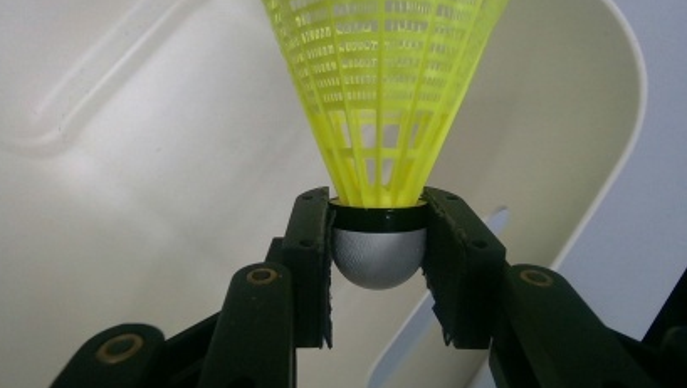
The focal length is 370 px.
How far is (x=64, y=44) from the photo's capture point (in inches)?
8.63

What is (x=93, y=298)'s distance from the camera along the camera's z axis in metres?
0.222

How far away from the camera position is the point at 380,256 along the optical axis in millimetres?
83

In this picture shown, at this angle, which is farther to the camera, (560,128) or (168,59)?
(168,59)

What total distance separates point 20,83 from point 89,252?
0.348 ft

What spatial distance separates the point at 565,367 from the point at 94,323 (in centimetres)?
25.6

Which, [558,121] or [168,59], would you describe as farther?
[168,59]

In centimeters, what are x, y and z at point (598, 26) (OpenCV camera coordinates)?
(7.2, -4.7, 10.1)

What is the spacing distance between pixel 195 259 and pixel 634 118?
22.4cm

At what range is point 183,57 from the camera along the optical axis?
9.52 inches

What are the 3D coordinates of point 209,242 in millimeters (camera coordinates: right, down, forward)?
(-85, 31, 230)

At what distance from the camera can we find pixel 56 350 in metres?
0.217

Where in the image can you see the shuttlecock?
[383,86]

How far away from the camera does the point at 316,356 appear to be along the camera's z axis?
0.753ft

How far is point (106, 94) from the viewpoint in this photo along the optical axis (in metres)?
0.235

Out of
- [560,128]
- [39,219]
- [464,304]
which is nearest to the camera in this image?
[464,304]

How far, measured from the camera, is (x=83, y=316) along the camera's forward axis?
0.220m

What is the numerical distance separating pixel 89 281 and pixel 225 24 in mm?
186
